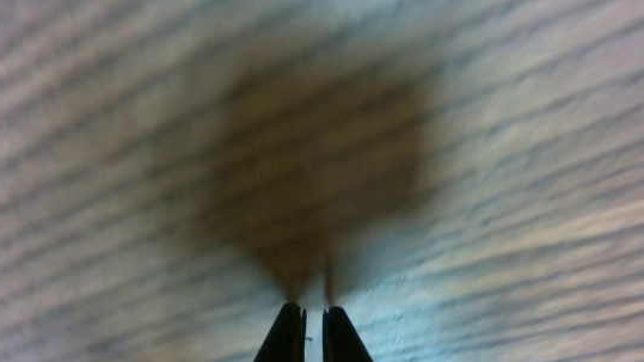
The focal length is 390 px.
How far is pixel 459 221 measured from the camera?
0.317ft

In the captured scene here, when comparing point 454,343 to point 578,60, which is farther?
point 454,343

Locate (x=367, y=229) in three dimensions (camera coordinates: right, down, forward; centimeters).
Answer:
(1.1, 1.2, 9.7)

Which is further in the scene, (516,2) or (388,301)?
(388,301)

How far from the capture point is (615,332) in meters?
0.10

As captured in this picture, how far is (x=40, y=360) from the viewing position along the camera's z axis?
109 millimetres

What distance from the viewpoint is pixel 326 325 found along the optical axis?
0.09 meters

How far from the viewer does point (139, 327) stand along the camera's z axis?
10.6 cm

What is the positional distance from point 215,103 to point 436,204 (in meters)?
0.06

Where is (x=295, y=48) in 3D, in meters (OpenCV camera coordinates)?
(-0.006, -0.029, 0.086)

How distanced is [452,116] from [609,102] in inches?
1.44

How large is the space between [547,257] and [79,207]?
120mm

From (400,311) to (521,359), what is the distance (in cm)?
3.8

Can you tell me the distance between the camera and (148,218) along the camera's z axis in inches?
3.82

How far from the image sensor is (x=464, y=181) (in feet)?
0.31

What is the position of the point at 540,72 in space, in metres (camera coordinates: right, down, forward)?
(0.049, -0.025, 0.087)

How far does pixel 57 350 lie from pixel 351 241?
0.09 m

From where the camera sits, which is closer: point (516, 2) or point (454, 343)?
point (516, 2)

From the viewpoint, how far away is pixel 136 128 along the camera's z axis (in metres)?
0.09

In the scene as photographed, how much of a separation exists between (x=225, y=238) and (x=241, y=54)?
0.04 meters

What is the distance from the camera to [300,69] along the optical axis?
3.43 inches
